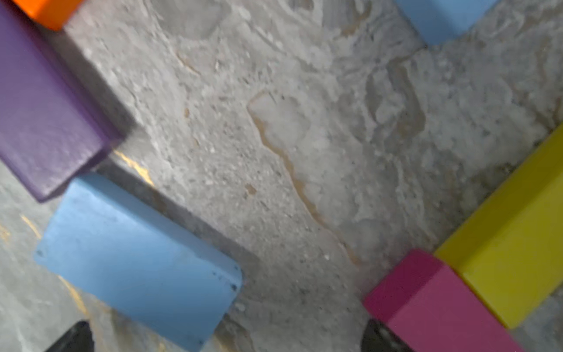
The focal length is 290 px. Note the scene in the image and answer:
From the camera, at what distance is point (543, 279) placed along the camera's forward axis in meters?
0.11

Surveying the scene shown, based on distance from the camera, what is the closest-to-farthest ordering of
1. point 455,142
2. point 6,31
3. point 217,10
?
point 6,31 < point 217,10 < point 455,142

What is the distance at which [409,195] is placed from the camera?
0.388 ft

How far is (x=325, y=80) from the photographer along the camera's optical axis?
10.7 cm

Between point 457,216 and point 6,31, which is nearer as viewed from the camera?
point 6,31

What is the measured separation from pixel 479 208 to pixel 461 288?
29mm

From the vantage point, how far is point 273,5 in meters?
0.10

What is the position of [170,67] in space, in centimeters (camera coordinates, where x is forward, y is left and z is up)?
(9.4, 3.8, 3.4)

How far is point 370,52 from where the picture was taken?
0.358 ft

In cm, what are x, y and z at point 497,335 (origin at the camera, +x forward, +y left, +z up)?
(11.3, -7.0, -5.0)

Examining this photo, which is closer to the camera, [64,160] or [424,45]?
[64,160]

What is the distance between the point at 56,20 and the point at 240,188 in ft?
0.25

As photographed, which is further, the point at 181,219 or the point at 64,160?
the point at 181,219

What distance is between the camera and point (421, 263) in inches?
4.44

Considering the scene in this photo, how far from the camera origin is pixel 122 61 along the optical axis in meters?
0.09

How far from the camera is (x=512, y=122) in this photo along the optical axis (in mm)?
122

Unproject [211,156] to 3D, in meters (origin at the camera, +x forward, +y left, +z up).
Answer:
(0.101, 0.025, 0.007)

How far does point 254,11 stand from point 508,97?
0.10 m

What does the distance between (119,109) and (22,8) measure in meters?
0.04

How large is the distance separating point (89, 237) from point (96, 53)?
0.06 meters

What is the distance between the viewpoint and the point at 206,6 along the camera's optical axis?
0.310 feet

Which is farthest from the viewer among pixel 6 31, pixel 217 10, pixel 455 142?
pixel 455 142
